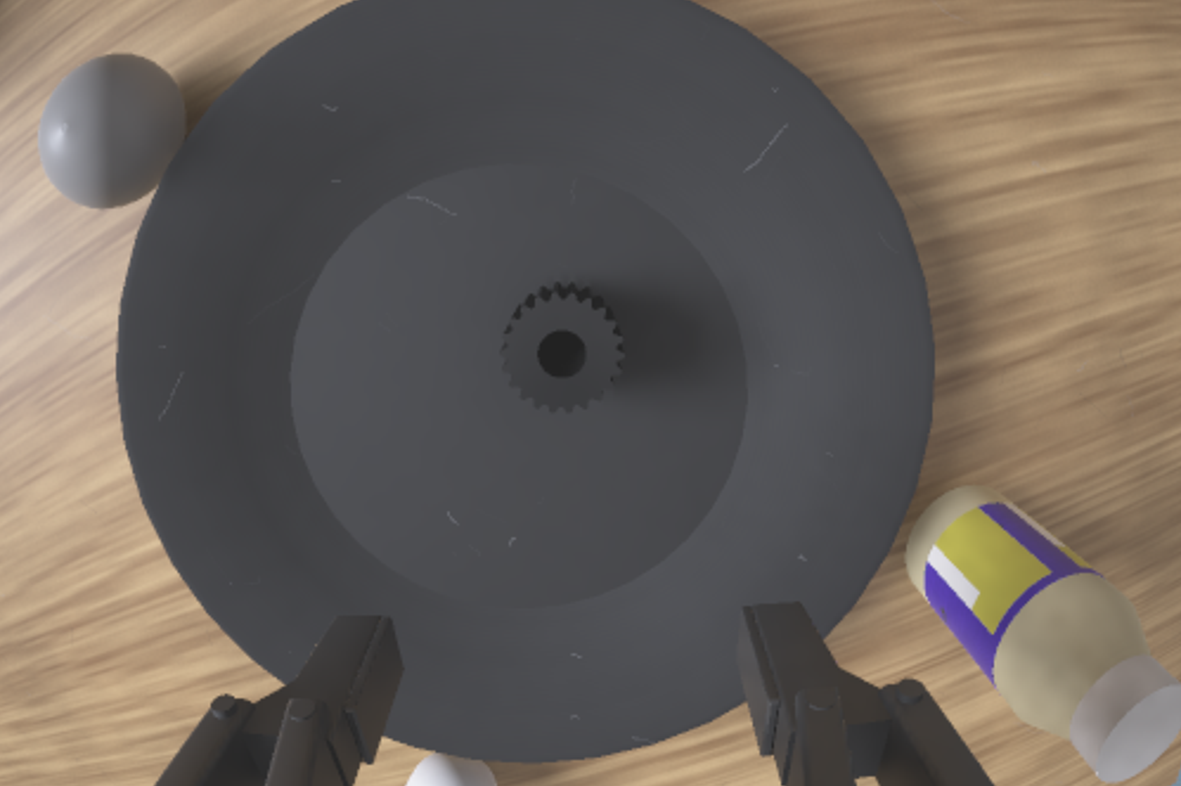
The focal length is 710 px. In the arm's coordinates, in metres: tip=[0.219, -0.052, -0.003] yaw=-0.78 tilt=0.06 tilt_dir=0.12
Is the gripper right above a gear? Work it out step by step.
Gear: pixel (562, 370)
Where the gripper would land: (567, 486)
Offset right in the image ≈ 0.001 m
Offset up in the image ≈ 0.037 m
Image right, in the arm's axes = (cos(yaw), sin(yaw)) = (cos(-0.78), sin(-0.78)) = (0.711, -0.703)
Image up, in the arm's axes = (-sin(yaw), cos(yaw)) = (0.703, 0.711)
Move = offset right · image right + offset up · image up = 0.001 · (0.711, -0.703) + 0.037 · (0.703, 0.711) = (0.027, 0.026) m
New position = tip + move = (0.219, -0.052) + (0.027, 0.026) = (0.246, -0.026) m
Length of the move = √(0.027² + 0.026²) = 0.037 m
Lined up (within 0.02 m)? 0.037 ≥ 0.02, so no
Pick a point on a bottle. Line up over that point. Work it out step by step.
Bottle: pixel (1047, 630)
Where the gripper would land: (567, 486)
Offset right in the image ≈ 0.117 m
Offset up in the image ≈ -0.017 m
Image right, in the arm's axes = (cos(yaw), sin(yaw)) = (cos(-0.78), sin(-0.78)) = (0.711, -0.703)
Image up, in the arm's axes = (-sin(yaw), cos(yaw)) = (0.703, 0.711)
Move = offset right · image right + offset up · image up = 0.117 · (0.711, -0.703) + (-0.017) · (0.703, 0.711) = (0.071, -0.094) m
New position = tip + move = (0.219, -0.052) + (0.071, -0.094) = (0.290, -0.146) m
Length of the move = √(0.071² + (-0.094)²) = 0.118 m
Already lined up (within 0.02 m)? 0.118 ≥ 0.02, so no
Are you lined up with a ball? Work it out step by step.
Ball: pixel (112, 131)
Where the gripper would land: (567, 486)
Offset right in the image ≈ -0.106 m
Offset up in the image ≈ 0.110 m
Image right, in the arm's axes = (cos(yaw), sin(yaw)) = (cos(-0.78), sin(-0.78)) = (0.711, -0.703)
Image up, in the arm's axes = (-sin(yaw), cos(yaw)) = (0.703, 0.711)
Move = offset right · image right + offset up · image up = -0.106 · (0.711, -0.703) + 0.110 · (0.703, 0.711) = (0.002, 0.153) m
New position = tip + move = (0.219, -0.052) + (0.002, 0.153) = (0.221, 0.101) m
Length of the move = √(0.002² + 0.153²) = 0.153 m
Lined up (within 0.02 m)? 0.153 ≥ 0.02, so no
